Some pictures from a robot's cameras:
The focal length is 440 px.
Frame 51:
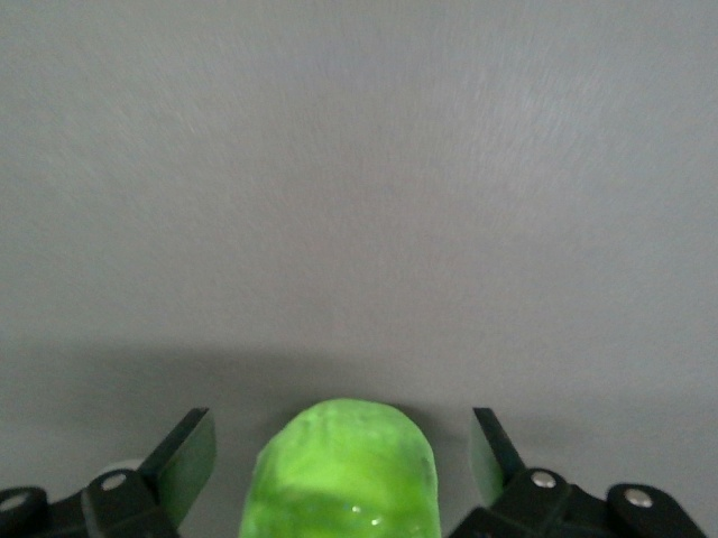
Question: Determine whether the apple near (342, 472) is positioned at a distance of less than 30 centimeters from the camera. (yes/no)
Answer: Yes

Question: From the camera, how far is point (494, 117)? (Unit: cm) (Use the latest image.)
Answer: 18.2

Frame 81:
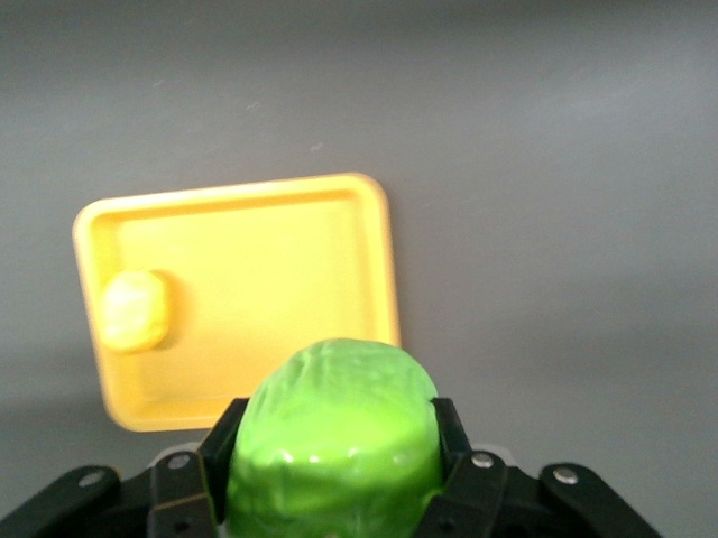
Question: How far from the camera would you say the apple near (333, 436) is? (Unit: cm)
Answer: 11.2

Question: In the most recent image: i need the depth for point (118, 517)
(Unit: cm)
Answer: 10.2

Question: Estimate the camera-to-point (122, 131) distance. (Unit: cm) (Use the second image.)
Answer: 47.3

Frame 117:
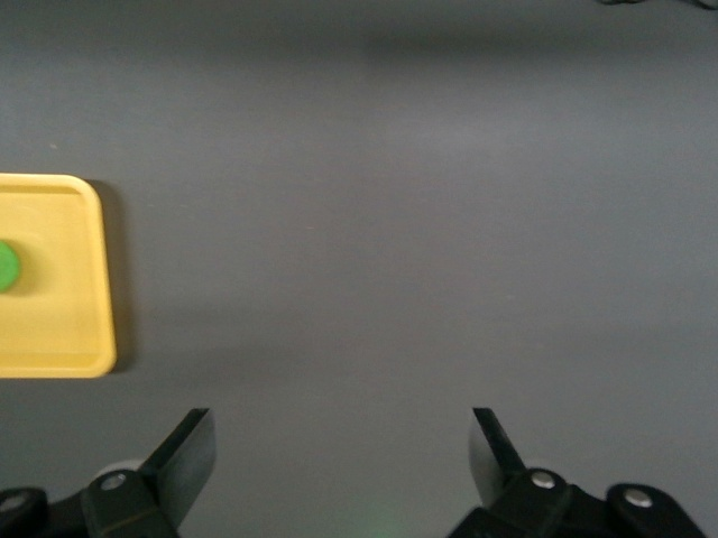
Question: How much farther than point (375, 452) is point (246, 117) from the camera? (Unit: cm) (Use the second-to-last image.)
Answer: 35.5

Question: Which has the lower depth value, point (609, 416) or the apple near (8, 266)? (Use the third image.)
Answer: apple near (8, 266)

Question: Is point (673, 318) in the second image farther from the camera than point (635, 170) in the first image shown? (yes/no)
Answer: Yes

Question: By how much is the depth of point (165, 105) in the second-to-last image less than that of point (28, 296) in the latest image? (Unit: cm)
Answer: 10.9

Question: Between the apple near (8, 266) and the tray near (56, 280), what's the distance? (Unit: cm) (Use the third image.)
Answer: 5.6

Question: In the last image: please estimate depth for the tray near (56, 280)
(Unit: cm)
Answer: 57.4

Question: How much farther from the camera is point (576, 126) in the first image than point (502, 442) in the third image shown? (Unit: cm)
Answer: 5.9

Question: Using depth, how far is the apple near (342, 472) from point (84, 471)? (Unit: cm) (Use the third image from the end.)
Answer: 13.4

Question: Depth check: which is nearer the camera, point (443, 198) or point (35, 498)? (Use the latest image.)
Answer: point (35, 498)

